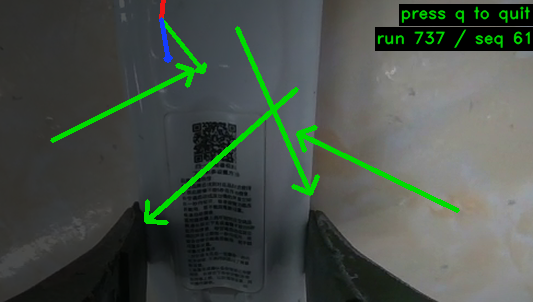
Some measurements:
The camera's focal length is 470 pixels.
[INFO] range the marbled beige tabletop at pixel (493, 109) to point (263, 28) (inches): 2.7
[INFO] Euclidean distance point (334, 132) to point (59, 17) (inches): 3.3
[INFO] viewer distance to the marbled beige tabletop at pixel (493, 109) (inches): 5.1
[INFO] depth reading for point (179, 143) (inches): 4.6
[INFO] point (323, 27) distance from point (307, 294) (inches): 2.9
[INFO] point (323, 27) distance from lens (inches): 4.9
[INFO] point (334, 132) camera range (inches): 5.4
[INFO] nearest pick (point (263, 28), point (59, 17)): point (263, 28)
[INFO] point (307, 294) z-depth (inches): 5.3
